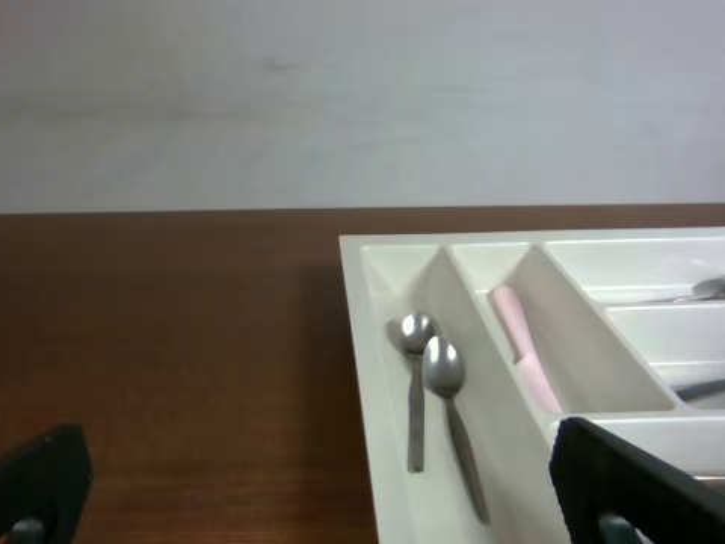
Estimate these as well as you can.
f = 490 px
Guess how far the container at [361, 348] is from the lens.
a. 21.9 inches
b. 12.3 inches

b

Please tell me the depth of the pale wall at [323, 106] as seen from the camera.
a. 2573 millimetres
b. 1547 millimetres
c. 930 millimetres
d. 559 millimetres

d

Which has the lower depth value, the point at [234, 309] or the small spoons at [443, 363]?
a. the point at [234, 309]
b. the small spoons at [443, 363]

b

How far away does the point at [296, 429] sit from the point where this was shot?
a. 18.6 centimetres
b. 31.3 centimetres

b

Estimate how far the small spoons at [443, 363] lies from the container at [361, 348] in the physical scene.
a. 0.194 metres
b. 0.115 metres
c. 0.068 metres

c

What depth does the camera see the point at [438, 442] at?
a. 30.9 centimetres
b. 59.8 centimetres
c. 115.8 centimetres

a

